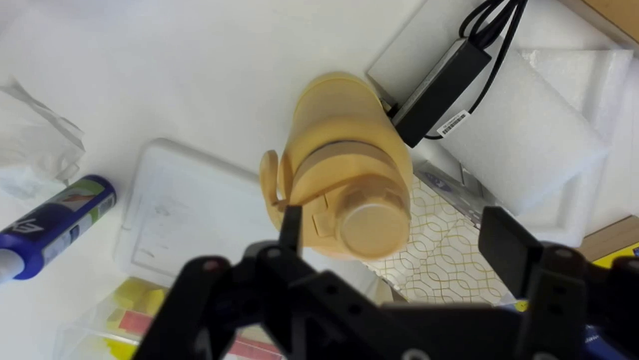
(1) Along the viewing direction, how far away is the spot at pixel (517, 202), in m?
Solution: It's roughly 0.412 meters from the lens.
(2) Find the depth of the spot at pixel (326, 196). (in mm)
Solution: Roughly 191 millimeters from the viewpoint.
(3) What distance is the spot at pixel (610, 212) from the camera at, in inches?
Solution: 18.5 inches, roughly.
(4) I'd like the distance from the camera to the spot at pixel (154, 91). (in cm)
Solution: 41.7 centimeters.
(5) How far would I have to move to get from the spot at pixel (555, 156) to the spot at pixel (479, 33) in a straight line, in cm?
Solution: Close to 15.2 centimeters.
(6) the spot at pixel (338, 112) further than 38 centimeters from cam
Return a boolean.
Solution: False
